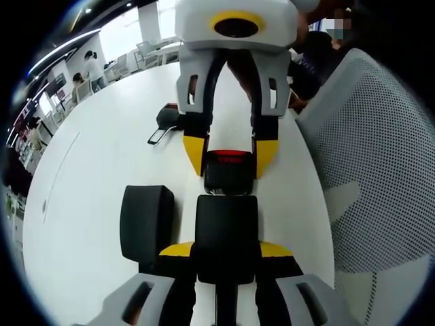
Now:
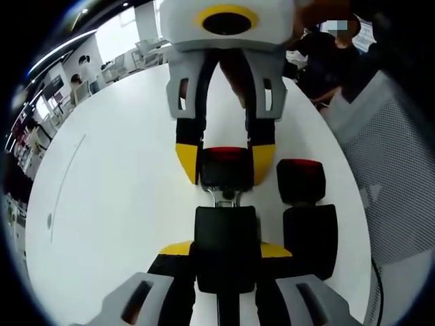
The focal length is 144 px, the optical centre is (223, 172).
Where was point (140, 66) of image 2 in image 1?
[142, 66]
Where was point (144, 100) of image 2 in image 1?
[127, 102]
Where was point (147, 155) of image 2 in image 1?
[117, 149]
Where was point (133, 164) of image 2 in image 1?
[106, 156]
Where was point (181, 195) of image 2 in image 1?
[131, 181]
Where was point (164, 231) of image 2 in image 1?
[115, 208]
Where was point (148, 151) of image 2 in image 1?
[118, 146]
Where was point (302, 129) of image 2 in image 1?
hidden
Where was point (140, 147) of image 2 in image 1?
[114, 142]
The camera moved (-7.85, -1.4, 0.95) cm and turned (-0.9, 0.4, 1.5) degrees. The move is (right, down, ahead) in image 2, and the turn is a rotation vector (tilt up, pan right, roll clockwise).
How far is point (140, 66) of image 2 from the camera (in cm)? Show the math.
Same point in image 1: (142, 66)
Lens distortion: too large to triangulate
Depth by eye ~ 251.7 cm
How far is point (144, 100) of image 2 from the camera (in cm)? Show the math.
Same point in image 1: (127, 102)
Lens distortion: too large to triangulate
Depth by eye ~ 28.0 cm
